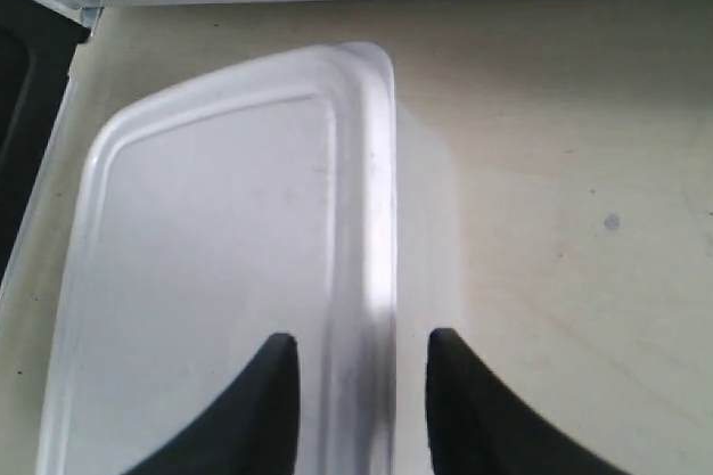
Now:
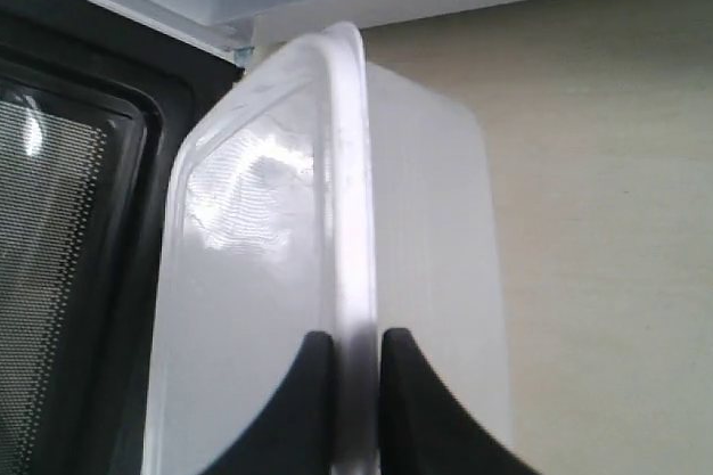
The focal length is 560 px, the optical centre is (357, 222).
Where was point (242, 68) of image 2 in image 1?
[88, 29]
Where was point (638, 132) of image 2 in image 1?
[473, 147]
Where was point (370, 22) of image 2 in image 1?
[229, 0]
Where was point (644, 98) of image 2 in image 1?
[480, 115]
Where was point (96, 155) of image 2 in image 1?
out of view
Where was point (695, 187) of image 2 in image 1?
[516, 204]
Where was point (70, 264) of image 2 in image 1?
out of view
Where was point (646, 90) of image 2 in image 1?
[483, 107]
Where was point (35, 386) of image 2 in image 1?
out of view
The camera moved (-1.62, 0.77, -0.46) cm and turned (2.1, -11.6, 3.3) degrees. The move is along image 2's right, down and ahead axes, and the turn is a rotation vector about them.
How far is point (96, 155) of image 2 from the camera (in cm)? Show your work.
In image 1: out of view, so can't triangulate
Depth by eye ≈ 33.1 cm
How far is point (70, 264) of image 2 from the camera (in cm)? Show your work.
In image 1: out of view, so can't triangulate
Depth by eye ≈ 33.1 cm
